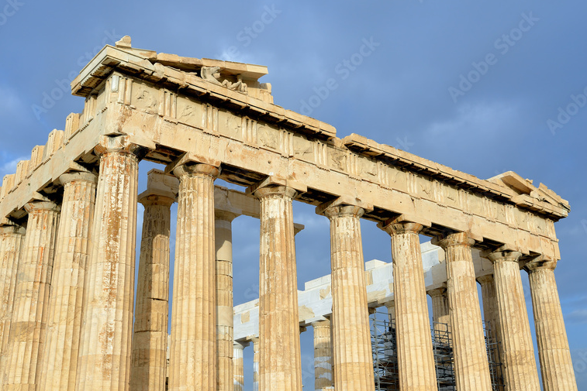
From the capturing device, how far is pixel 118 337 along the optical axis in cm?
1928

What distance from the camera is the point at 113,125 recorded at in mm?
21425

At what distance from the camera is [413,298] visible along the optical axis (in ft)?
91.3

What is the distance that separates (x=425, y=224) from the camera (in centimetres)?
2929

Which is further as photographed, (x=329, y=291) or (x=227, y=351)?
(x=329, y=291)

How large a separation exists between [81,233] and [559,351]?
2365cm

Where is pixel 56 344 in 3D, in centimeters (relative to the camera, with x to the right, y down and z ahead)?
(-749, 472, 2068)

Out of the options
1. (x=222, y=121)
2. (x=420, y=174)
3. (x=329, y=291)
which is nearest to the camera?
(x=222, y=121)

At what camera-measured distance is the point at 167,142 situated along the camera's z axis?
22.6 meters

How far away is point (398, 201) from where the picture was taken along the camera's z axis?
28.9m

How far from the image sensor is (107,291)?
1964 cm

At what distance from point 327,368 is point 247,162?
65.2 feet

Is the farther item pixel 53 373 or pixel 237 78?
pixel 237 78

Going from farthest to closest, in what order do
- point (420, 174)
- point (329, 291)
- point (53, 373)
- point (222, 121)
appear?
point (329, 291)
point (420, 174)
point (222, 121)
point (53, 373)

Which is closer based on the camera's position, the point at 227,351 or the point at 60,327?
the point at 60,327

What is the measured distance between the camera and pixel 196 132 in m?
23.5

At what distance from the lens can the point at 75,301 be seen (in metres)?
21.5

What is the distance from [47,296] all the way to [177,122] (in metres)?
8.21

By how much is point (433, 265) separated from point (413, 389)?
1317 cm

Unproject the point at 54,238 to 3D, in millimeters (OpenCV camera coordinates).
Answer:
(-9329, 1695, 25662)

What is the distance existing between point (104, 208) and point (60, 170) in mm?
4450

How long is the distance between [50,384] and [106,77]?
1018 cm

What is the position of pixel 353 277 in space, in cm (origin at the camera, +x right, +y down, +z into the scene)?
(238, 324, 2609)
